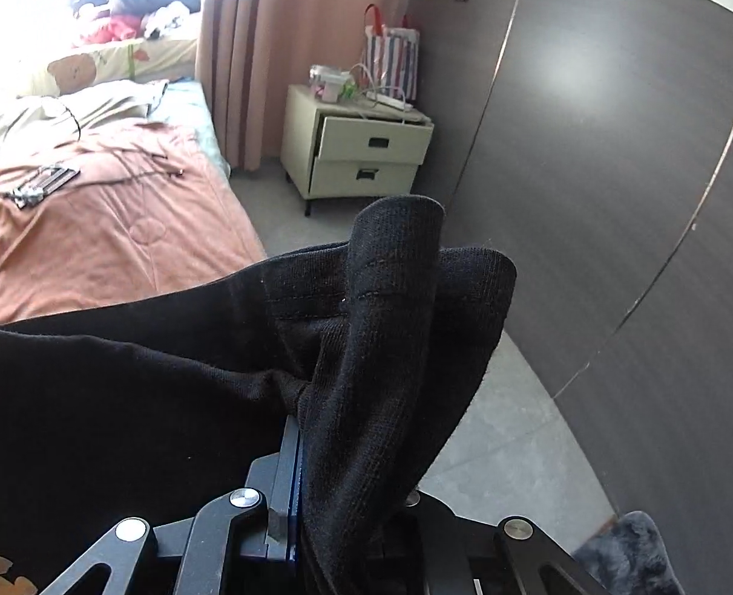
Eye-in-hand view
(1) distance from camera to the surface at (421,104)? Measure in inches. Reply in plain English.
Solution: Relative to the camera, the surface at (421,104) sits at a depth of 59.2 in.
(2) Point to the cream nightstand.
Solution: (358,147)
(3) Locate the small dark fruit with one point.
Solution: The camera can't see the small dark fruit from here.
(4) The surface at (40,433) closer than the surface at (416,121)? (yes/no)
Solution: yes
